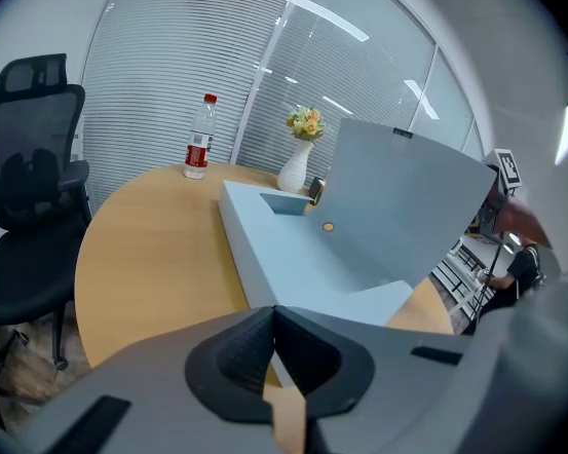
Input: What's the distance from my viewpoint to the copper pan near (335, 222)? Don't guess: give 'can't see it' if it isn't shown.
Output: can't see it
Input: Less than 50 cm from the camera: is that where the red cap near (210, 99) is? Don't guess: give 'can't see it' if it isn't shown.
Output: Yes.
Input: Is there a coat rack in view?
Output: No.
